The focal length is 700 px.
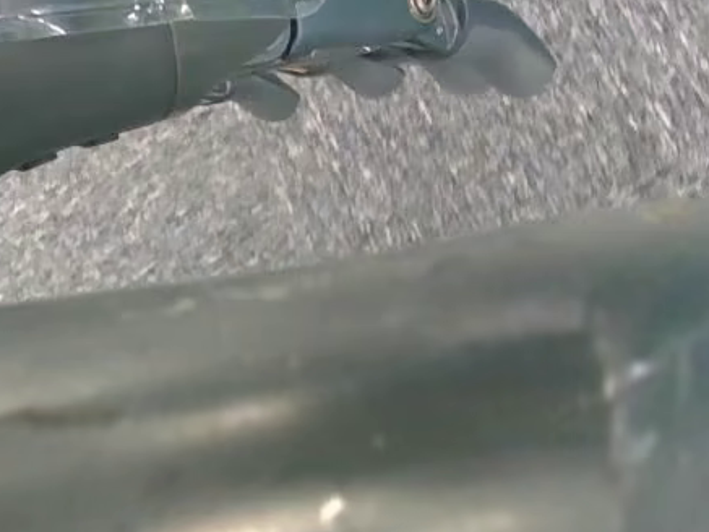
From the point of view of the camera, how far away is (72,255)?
0.77 metres

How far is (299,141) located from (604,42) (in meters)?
0.30

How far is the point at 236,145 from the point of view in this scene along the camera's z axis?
699 millimetres

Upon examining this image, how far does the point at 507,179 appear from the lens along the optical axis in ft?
2.02

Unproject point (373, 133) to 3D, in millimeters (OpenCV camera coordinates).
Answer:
(19, -125, 656)

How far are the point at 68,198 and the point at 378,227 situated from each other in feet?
1.15

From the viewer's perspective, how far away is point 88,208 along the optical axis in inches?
29.85

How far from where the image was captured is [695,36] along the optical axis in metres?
0.57

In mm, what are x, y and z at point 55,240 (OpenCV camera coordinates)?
(-322, -28, 774)

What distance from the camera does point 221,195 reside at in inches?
27.82

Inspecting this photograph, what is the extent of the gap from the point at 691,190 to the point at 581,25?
17.5cm

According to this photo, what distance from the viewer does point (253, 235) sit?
695mm

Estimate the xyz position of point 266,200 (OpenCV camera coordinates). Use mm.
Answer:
(-85, -65, 691)

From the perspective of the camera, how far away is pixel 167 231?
729mm

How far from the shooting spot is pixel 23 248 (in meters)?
0.79
